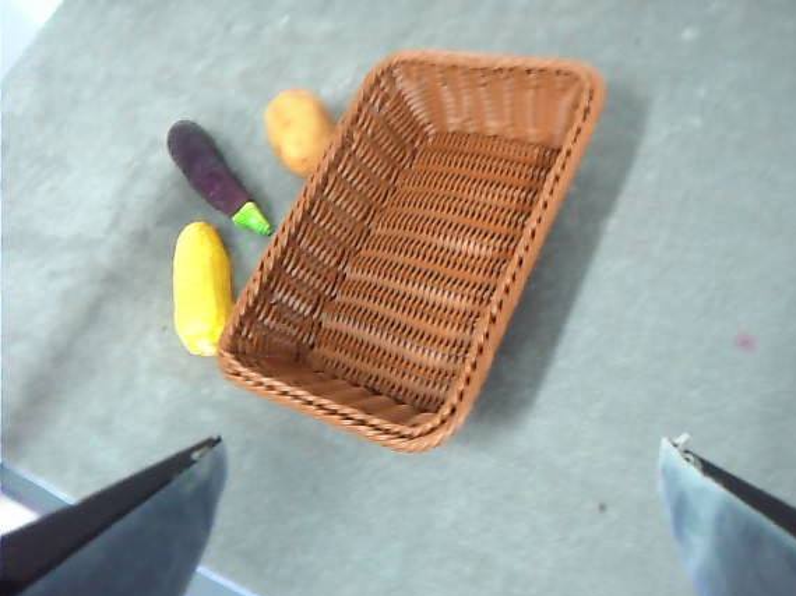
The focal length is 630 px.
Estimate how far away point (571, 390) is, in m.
0.406
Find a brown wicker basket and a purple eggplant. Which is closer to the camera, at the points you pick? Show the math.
Brown wicker basket: at (377, 303), depth ~ 46.9 cm
Purple eggplant: at (197, 157), depth ~ 56.5 cm
Depths: 46.9 < 56.5
Closer to the camera: brown wicker basket
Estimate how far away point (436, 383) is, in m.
0.425
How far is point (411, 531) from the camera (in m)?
0.091
